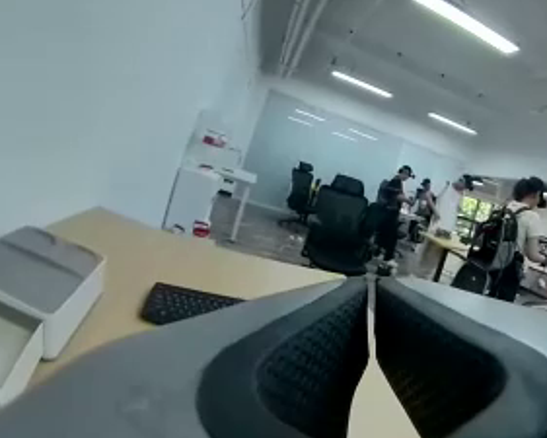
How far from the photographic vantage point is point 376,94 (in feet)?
15.096

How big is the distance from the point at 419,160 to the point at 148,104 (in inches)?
185.93

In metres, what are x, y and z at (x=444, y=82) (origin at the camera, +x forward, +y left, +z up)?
(4.369, -3.100, 2.440)

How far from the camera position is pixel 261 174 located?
16.874 ft

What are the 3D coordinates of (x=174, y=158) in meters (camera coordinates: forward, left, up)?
(1.953, 0.657, 0.369)

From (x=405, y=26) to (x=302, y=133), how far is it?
96.65 inches

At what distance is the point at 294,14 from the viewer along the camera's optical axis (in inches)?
105.09

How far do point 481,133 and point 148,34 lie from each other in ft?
18.766

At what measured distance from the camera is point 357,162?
4.888m

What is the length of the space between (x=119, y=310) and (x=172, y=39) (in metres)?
1.038

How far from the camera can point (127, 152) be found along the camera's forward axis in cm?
120.6

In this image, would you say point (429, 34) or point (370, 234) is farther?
point (429, 34)

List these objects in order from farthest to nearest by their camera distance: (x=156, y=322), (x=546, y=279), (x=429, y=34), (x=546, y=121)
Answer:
(x=546, y=121), (x=429, y=34), (x=546, y=279), (x=156, y=322)

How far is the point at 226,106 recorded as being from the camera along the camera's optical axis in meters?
3.036

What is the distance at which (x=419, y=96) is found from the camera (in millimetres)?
4439

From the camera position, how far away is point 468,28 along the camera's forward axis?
1.767 metres

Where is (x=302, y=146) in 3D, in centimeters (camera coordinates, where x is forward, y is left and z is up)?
(494.4, -46.9, 121.2)

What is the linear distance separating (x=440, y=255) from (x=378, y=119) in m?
2.636

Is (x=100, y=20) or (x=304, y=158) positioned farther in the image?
(x=304, y=158)

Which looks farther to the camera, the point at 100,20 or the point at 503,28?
the point at 503,28

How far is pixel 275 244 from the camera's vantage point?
3.906 metres

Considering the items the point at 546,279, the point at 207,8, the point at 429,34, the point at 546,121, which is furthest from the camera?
the point at 546,121

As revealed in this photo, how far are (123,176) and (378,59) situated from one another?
4.707m
